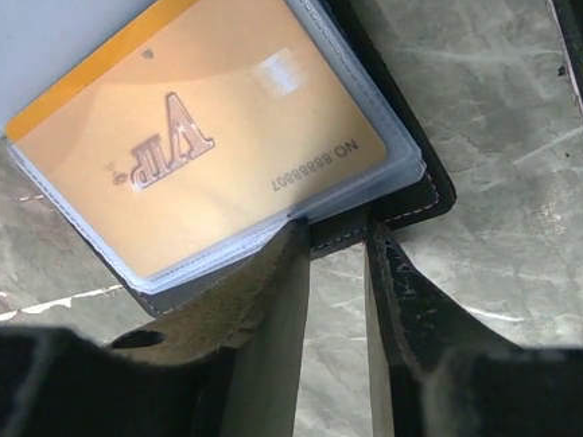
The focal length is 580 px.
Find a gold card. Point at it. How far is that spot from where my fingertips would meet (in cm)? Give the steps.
Where the fingertips would meet: at (336, 232), depth ≈ 14.9 cm
Gold card: at (201, 125), depth ≈ 13.5 cm
Ahead = object depth − fingertip depth = 13.5 − 14.9 = -1.4 cm
Right of the fingertips ≈ -3.1 cm
Down from the fingertips ≈ -2.6 cm
Straight-line distance = √(ahead² + right² + down²) = √((-1.4)² + (-3.1)² + (-2.6)²) = 4.3 cm
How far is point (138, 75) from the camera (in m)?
0.132
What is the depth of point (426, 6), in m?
0.123
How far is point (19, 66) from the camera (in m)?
0.132
